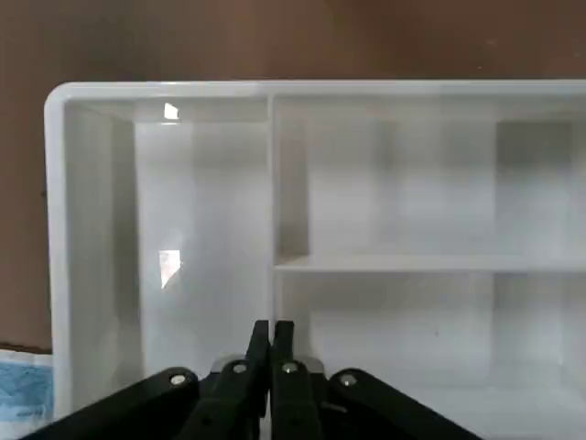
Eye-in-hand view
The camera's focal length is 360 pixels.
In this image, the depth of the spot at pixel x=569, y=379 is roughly 0.155 m.
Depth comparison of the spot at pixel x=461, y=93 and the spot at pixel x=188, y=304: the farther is the spot at pixel x=188, y=304.
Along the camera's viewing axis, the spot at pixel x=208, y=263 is 0.176 m out.
